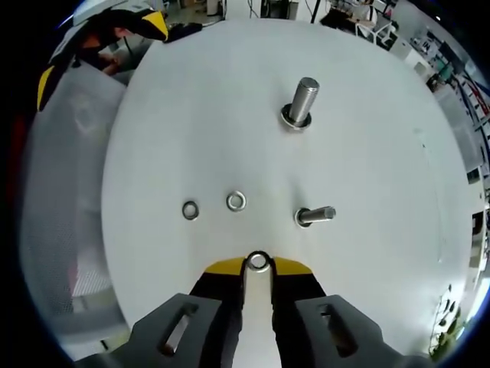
Please check if the small steel washer @ (235, 195)'s width goes beyond 3 centimeters. Answer: No.
